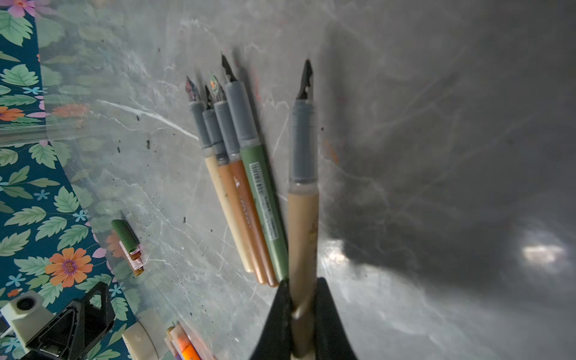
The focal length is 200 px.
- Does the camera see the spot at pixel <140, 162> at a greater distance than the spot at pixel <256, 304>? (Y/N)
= Y
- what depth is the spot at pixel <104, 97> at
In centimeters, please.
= 23.3
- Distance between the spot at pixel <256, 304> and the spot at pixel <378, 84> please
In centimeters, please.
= 17.6
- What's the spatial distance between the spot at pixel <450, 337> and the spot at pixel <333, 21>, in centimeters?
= 12.8
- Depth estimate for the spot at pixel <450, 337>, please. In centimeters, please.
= 8.4
